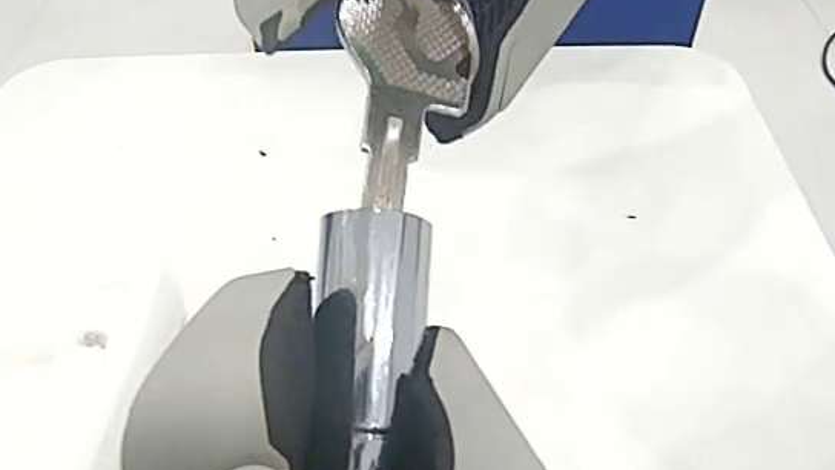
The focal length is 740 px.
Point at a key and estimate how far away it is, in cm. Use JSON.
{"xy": [401, 23], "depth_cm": 12.5}
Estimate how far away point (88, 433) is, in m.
0.34
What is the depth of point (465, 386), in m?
0.11
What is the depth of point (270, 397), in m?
0.10
